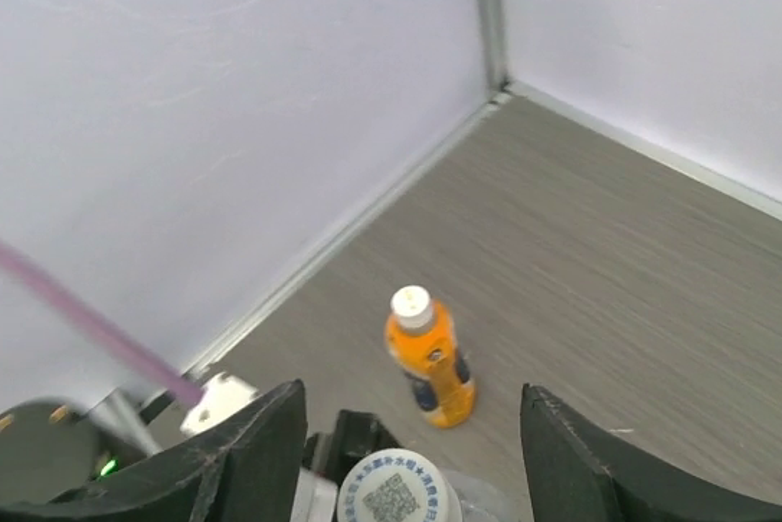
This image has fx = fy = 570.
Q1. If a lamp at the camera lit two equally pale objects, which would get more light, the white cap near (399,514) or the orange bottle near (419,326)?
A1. the white cap

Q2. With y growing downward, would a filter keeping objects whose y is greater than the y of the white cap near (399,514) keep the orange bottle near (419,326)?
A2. no

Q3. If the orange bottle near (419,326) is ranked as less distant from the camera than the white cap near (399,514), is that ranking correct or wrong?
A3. wrong

